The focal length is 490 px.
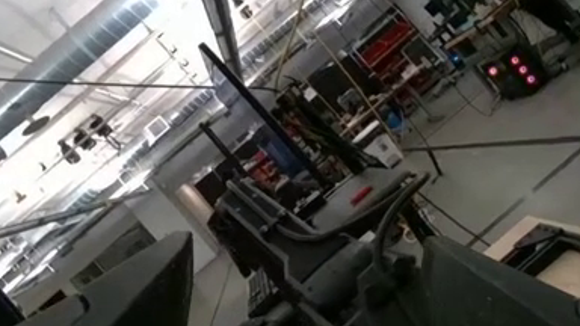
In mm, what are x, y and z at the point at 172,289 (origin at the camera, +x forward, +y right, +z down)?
(87, -21, 23)

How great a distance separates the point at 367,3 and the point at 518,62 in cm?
163.7

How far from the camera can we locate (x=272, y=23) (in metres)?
5.234

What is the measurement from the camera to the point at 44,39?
3.823 m

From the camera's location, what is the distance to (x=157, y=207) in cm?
522.6

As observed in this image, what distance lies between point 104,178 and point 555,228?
16.144ft

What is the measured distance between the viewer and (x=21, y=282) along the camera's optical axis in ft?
15.769

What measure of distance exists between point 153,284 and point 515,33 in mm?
5585

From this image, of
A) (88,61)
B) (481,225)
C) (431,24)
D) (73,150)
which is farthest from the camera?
(431,24)

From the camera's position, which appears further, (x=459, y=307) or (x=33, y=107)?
(x=33, y=107)

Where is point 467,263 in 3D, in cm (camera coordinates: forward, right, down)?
(8.9, 3.2, 1.8)

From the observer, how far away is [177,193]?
5.269 meters

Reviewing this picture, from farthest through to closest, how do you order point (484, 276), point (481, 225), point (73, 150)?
point (73, 150) > point (481, 225) > point (484, 276)

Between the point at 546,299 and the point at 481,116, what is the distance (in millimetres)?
5690

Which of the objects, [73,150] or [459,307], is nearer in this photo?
[459,307]

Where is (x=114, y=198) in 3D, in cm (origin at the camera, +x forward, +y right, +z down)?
(509.0, -186.0, 37.4)

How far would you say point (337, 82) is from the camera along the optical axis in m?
5.278

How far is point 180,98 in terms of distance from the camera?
5.232 m

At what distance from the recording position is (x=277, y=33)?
17.221 ft

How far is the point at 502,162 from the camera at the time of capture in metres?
3.979

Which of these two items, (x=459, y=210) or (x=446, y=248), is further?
(x=459, y=210)

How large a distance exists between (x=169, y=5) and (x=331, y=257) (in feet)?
11.678

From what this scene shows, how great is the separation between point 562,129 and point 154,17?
3103mm
